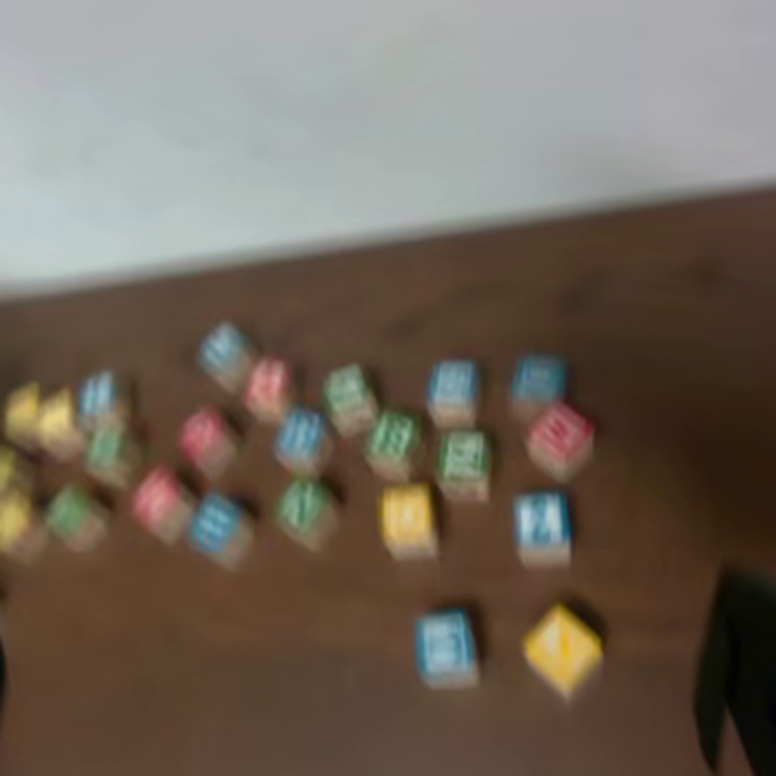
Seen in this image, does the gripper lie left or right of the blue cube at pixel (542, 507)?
left
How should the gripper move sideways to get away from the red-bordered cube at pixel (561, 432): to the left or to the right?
left
